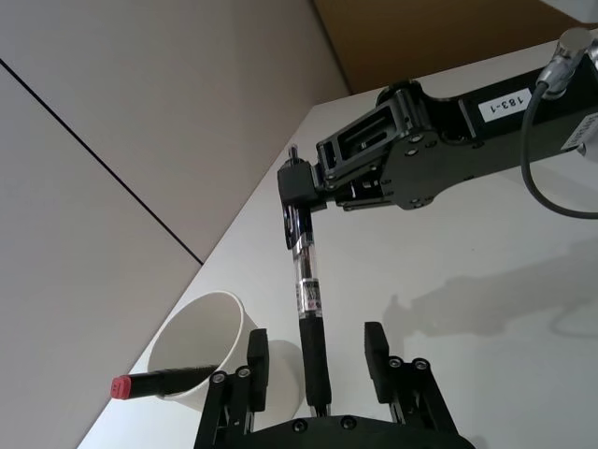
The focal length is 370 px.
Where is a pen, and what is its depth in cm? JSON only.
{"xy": [303, 280], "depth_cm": 18.3}
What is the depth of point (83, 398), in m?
0.422
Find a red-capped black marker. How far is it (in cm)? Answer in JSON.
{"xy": [164, 382], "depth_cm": 24.9}
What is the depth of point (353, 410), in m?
0.293
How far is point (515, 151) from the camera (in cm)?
16.6
